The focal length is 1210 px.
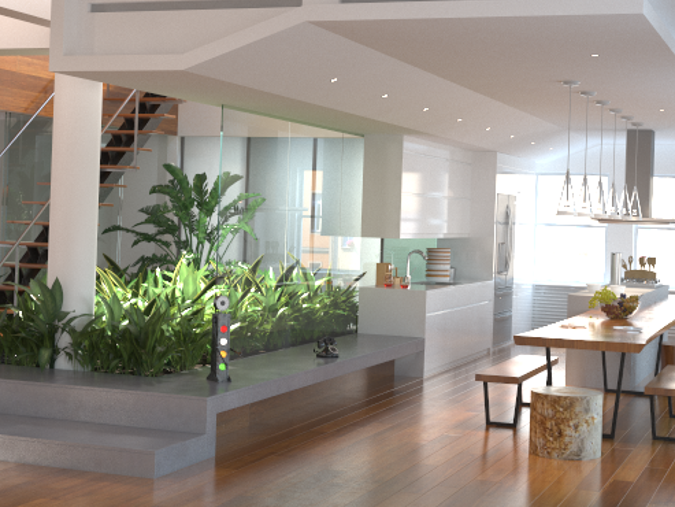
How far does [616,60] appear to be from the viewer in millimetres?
7614

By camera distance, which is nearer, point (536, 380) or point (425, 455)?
point (425, 455)

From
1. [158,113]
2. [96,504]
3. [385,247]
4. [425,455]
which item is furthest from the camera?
[385,247]

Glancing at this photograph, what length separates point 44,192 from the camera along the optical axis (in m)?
11.0

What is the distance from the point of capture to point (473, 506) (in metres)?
6.34

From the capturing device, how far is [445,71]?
853cm

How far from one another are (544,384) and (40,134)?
5.08 metres

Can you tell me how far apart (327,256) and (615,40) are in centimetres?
459

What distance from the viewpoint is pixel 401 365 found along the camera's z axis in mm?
11452

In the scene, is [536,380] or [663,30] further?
[536,380]

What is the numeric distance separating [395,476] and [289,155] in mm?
3683

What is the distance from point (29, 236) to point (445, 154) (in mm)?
4385

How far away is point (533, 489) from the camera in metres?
6.75

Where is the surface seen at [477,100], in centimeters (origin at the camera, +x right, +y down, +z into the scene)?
(118, -129, 1019)

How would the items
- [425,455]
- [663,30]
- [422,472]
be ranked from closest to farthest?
[663,30] → [422,472] → [425,455]

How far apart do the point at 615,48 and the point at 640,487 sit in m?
2.54

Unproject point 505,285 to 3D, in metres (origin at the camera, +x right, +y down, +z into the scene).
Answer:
(1.97, 0.37, 14.15)

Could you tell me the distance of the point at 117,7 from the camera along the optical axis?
7147mm

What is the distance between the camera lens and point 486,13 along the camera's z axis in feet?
20.2

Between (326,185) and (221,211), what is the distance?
2.03m

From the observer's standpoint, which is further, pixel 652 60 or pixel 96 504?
pixel 652 60

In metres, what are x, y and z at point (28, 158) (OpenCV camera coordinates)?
(-2.71, -0.84, 10.75)

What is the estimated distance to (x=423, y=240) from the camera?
13.5m
